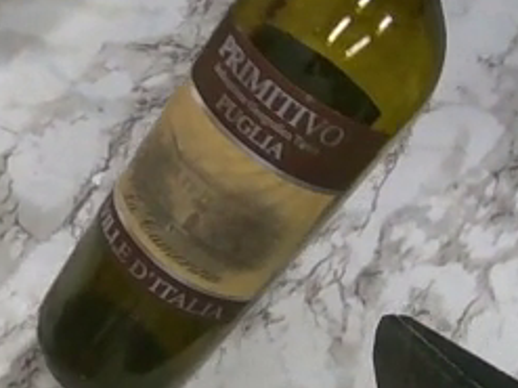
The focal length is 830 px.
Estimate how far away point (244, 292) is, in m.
0.305
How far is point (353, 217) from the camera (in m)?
0.514
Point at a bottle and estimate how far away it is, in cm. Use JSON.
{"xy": [225, 181], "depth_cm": 27.5}
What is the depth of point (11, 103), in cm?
47.4
